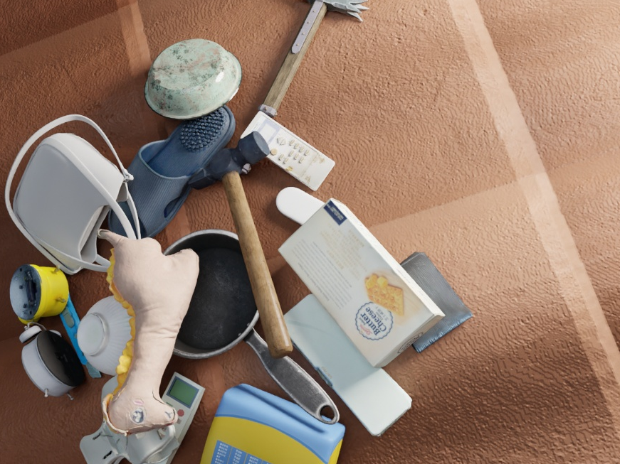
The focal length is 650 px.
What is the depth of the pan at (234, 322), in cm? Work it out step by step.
Edge pixels: (209, 229), (321, 422)
Physical size parallel to the image plane ≈ 29.9 cm
Size in the image = sqrt((321 - 209)^2 + (422 - 229)^2) = 223 px
Depth = focal length * physical size / size in the image = 650 * 29.9 / 223 = 87.2 cm
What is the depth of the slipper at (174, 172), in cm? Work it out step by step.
Edge pixels: (230, 109), (141, 232)
Physical size parallel to the image plane ≈ 22.8 cm
Size in the image = sqrt((230 - 141)^2 + (232 - 109)^2) = 152 px
Depth = focal length * physical size / size in the image = 650 * 22.8 / 152 = 97.5 cm
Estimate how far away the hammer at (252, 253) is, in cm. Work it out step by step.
Edge pixels: (246, 134), (274, 357)
Physical size parallel to the image plane ≈ 30.2 cm
Size in the image = sqrt((274 - 246)^2 + (357 - 134)^2) = 225 px
Depth = focal length * physical size / size in the image = 650 * 30.2 / 225 = 87.2 cm
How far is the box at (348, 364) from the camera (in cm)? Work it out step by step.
Edge pixels: (291, 309), (396, 421)
Physical size parallel to the image plane ≈ 20.3 cm
Size in the image = sqrt((396 - 291)^2 + (421 - 309)^2) = 154 px
Depth = focal length * physical size / size in the image = 650 * 20.3 / 154 = 85.7 cm
